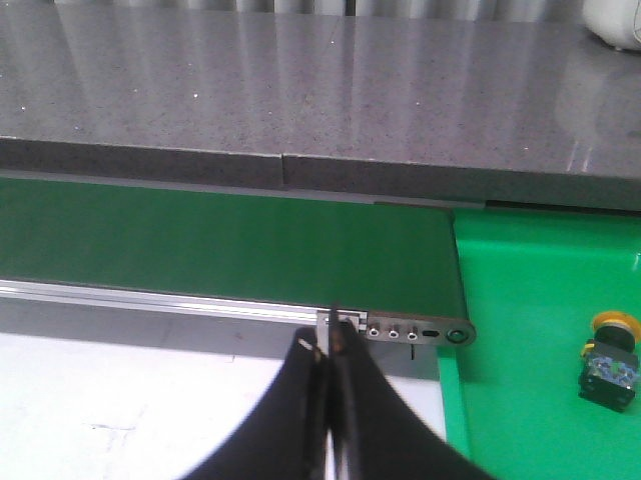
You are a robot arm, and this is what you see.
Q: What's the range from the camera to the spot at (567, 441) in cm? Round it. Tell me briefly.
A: About 37 cm.
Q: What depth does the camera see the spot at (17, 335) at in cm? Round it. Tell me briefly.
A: About 45 cm from the camera.
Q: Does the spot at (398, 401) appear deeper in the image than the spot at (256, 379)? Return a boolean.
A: False
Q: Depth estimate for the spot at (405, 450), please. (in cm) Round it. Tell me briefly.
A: 7 cm from the camera.
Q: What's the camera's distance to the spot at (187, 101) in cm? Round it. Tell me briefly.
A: Roughly 65 cm.
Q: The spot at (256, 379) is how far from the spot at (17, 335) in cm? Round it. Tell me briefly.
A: approx 23 cm
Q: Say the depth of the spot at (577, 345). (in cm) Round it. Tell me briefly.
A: The camera is 44 cm from the spot at (577, 345).
